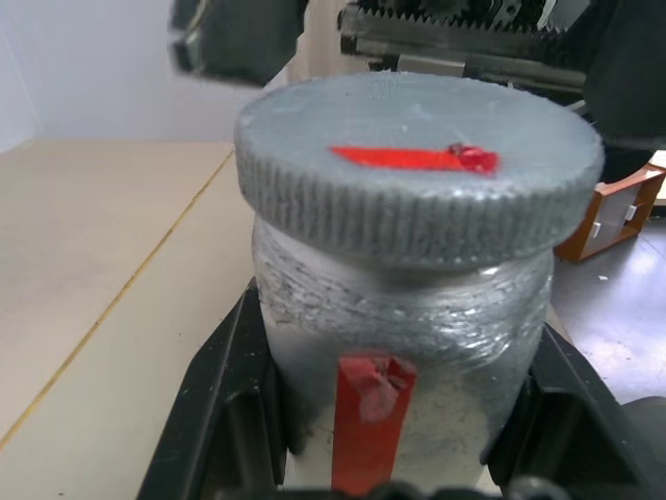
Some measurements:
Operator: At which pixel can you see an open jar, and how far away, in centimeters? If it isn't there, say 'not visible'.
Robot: not visible
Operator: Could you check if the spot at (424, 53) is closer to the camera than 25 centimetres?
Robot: yes
